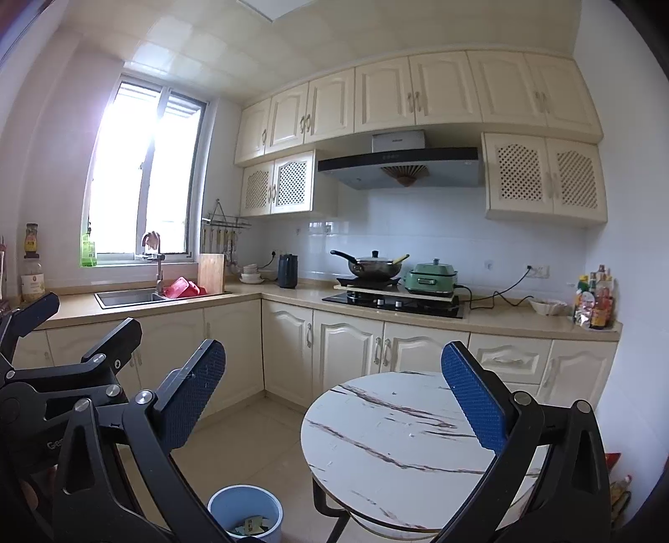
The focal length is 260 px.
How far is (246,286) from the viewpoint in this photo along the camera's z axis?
175.0 cm

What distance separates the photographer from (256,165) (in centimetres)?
197.2

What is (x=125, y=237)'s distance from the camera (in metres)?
1.359

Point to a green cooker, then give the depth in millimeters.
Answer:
[433,278], 1143 millimeters

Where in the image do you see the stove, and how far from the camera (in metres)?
[384,303], 1.323 metres

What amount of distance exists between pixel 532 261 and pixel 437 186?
791 mm

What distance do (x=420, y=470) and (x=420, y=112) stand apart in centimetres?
150.5

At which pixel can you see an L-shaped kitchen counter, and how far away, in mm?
(251, 295), 1508 mm

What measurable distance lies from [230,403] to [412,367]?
3.660 feet

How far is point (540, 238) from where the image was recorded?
47.95 inches

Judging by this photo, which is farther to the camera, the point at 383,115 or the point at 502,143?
the point at 383,115

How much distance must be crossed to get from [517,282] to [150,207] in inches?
99.23

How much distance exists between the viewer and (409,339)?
1.126 m

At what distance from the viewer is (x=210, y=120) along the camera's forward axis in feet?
5.695

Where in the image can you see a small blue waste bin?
(245, 506)

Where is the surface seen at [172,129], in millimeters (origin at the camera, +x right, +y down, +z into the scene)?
(-1270, -1120, 1573)

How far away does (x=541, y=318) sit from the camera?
0.976 metres

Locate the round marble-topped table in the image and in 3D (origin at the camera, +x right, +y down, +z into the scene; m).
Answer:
(397, 439), at (0.134, 0.340, 0.423)

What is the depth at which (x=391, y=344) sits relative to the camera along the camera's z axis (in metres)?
1.170

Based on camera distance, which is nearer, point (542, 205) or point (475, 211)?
point (542, 205)

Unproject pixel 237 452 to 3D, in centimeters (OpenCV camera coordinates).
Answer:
(-49.5, 98.0, 106.0)

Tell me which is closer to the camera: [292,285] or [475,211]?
[475,211]

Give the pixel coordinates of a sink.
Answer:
[130, 298]
